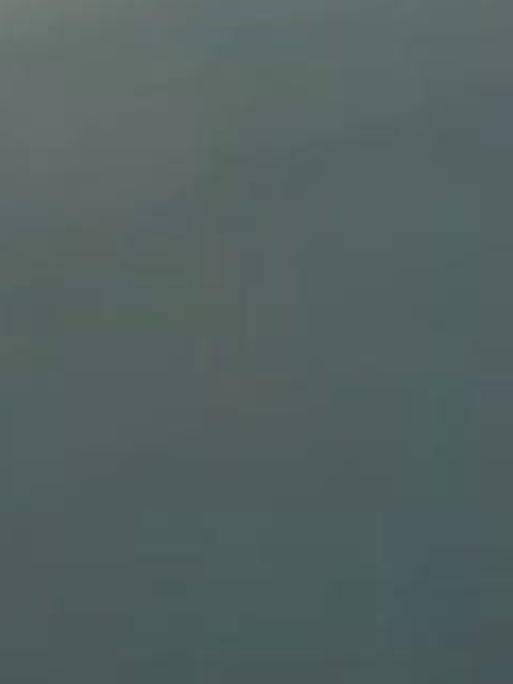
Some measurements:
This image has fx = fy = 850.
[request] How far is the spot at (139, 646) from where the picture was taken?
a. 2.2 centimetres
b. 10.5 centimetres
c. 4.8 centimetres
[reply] b
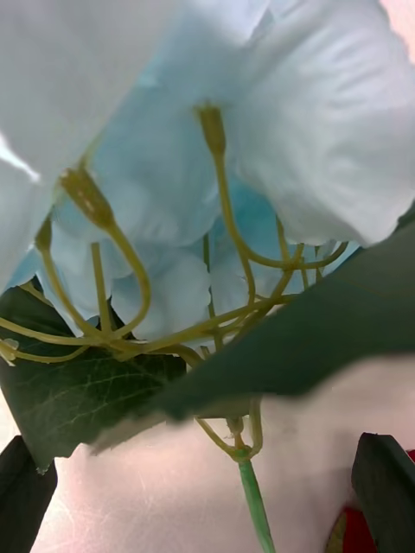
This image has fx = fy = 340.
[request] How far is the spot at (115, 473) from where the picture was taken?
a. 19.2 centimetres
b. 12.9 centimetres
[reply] b
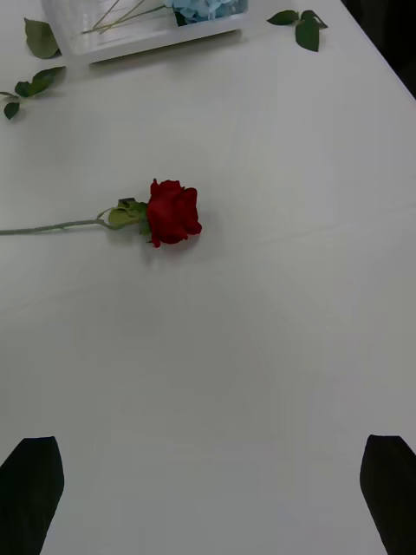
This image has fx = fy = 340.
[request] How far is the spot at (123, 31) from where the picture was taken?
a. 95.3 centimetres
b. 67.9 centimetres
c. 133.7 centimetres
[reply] b
